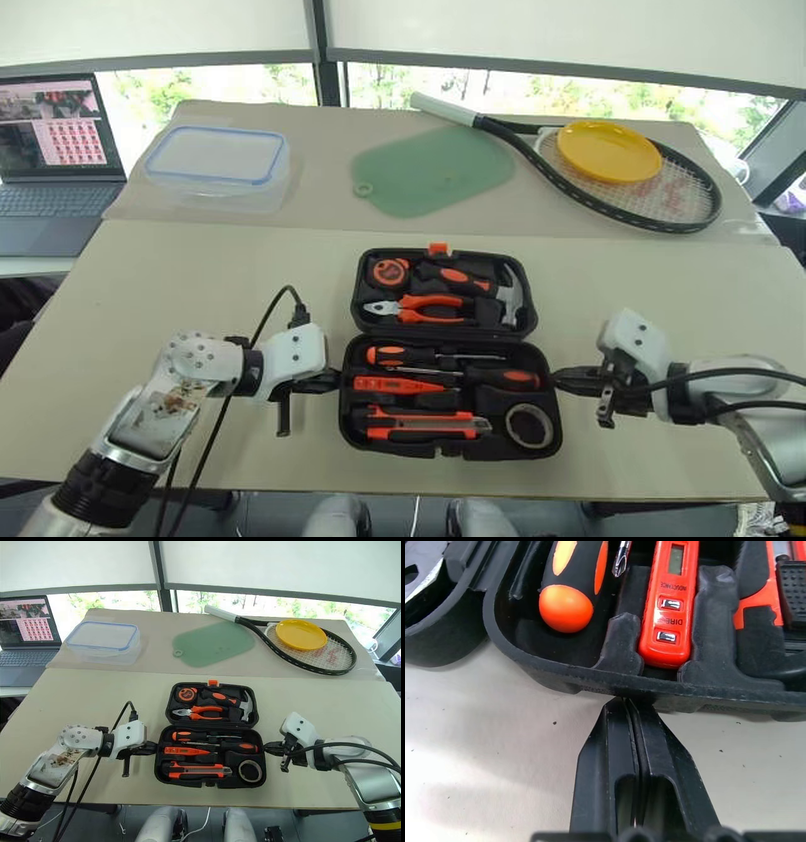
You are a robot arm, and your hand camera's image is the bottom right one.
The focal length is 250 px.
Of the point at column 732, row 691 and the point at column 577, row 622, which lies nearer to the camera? the point at column 732, row 691
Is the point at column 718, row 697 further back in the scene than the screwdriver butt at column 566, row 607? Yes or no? no
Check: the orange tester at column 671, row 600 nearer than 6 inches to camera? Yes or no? yes
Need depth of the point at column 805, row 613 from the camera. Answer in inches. 3.5 inches
